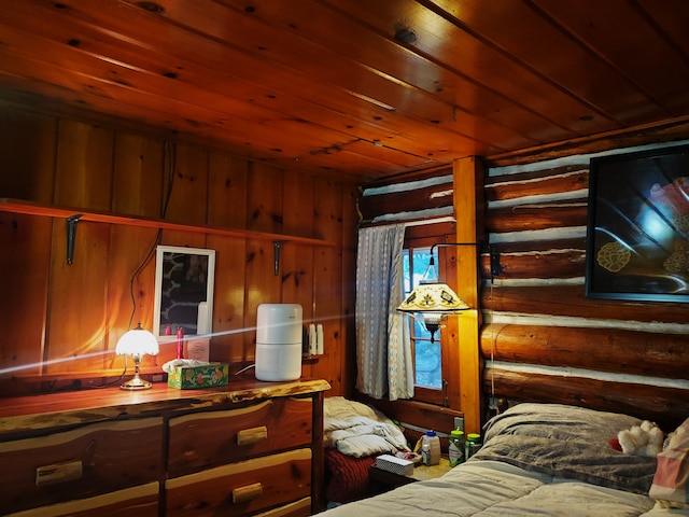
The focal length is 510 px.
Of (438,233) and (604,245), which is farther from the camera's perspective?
(438,233)

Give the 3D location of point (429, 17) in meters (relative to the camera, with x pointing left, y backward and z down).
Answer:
(-0.26, -1.55, -0.74)

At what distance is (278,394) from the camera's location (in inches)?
96.3

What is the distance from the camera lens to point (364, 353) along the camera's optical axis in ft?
11.0

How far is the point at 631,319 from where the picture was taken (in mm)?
2387

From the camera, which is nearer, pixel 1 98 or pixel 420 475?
pixel 1 98

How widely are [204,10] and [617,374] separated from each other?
233 cm

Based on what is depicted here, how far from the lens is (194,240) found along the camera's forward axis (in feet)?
9.12

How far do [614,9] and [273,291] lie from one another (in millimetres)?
2266

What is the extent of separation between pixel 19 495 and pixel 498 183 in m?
2.66

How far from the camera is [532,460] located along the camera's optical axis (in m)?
2.06

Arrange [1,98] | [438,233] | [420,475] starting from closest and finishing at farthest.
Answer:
[1,98], [420,475], [438,233]

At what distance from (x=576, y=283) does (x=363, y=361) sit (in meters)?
1.42

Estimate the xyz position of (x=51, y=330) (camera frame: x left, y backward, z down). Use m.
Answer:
(1.33, -2.29, 0.32)

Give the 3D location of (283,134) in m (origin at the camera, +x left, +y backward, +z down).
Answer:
(0.32, -2.63, -0.65)

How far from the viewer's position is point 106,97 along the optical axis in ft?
7.23

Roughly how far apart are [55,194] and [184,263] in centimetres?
69

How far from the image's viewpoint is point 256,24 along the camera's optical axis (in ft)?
5.22

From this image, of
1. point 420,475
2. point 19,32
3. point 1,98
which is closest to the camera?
point 19,32

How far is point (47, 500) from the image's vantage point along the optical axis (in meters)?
1.77

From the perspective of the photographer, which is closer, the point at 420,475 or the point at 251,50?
the point at 251,50

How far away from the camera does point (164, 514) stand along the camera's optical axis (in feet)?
6.71

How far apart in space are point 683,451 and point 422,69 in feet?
5.29
